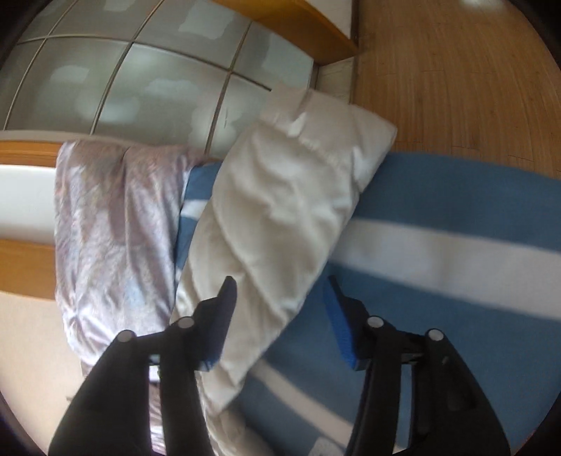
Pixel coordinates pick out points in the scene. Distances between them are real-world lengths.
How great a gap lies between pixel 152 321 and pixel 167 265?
147mm

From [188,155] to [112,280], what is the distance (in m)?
0.28

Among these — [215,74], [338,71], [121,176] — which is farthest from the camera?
[338,71]

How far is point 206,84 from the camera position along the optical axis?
0.77 meters

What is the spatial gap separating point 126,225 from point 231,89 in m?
0.85

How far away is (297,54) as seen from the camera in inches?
41.01

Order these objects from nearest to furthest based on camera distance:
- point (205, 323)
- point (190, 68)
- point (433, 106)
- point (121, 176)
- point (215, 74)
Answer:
point (205, 323) < point (121, 176) < point (433, 106) < point (190, 68) < point (215, 74)

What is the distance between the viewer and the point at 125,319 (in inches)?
13.19

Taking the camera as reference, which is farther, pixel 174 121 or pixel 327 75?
pixel 327 75

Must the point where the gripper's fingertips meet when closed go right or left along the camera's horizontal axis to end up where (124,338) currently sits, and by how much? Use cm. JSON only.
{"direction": "left", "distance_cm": 5.7}

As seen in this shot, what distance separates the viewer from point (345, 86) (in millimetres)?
882

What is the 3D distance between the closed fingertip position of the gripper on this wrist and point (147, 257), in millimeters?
339

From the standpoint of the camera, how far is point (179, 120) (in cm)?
74.4

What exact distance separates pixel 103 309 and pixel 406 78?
123.5 cm

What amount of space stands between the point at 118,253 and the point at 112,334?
0.21 m

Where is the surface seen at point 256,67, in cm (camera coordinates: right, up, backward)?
(-12.2, 85.3, -90.0)

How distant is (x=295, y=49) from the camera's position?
102.0 cm

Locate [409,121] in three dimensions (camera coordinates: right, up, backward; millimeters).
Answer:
(494, 410, -631)

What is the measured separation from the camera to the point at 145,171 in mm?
330

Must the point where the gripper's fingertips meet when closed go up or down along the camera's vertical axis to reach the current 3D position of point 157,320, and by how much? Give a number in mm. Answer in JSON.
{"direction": "down", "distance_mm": 155}

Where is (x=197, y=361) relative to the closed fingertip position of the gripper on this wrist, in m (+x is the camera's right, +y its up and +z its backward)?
(-0.029, -0.009, 0.070)

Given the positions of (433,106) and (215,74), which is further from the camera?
(215,74)

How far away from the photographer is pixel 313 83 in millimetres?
1105

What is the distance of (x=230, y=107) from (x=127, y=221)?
79.5 centimetres

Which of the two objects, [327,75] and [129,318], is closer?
[129,318]

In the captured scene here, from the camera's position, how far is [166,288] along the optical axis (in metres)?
0.36

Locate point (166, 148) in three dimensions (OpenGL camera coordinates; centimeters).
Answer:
(-21.5, 15.5, -35.0)
